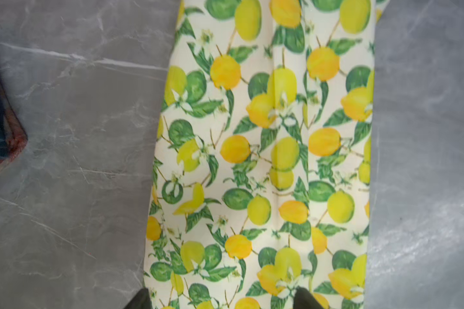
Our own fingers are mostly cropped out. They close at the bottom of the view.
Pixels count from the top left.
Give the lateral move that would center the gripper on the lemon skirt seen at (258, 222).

right: 0.031 meters

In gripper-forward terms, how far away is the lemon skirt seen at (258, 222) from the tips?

0.085 meters

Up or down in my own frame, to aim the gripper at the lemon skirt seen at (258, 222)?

down

